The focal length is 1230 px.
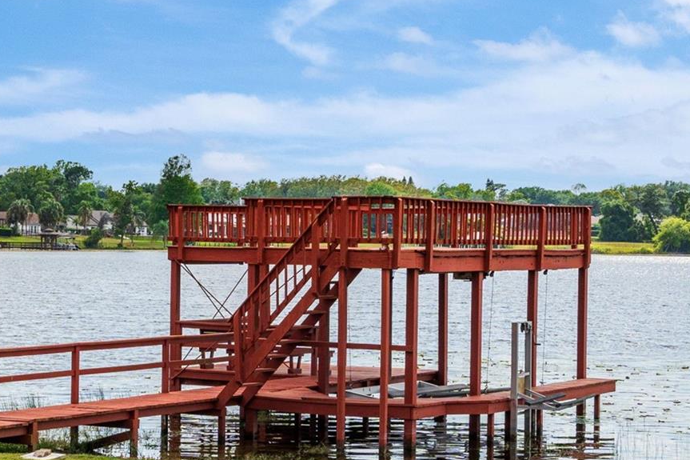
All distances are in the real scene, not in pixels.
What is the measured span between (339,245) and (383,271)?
2.88ft

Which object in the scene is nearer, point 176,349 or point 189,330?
point 176,349

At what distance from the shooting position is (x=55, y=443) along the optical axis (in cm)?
1802

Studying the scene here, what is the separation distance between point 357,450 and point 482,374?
543 inches

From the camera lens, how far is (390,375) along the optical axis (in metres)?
23.6

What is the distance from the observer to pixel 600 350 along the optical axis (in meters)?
45.3

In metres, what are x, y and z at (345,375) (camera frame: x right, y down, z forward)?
(0.01, 2.49, 21.16)

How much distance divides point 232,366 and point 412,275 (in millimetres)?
3993

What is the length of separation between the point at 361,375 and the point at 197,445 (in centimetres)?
435

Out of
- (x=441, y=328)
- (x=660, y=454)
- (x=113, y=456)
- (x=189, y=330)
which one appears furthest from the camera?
(x=189, y=330)

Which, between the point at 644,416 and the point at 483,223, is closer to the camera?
the point at 483,223

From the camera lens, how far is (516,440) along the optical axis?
2201cm

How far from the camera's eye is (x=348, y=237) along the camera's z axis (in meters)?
20.4

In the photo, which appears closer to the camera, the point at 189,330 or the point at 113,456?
the point at 113,456

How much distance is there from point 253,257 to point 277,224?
0.79 m

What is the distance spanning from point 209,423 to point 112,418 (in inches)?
202

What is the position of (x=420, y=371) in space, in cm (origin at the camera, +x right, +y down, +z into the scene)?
(162, 307, 2691)

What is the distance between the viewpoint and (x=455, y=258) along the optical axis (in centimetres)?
2145

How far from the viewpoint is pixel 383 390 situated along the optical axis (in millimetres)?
20834

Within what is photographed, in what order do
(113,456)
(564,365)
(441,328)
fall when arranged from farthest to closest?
(564,365), (441,328), (113,456)

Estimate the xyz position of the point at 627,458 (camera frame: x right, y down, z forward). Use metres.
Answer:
(4.76, 3.86, 21.29)

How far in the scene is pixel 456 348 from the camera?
45932mm

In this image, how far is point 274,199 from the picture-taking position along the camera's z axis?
23.4m
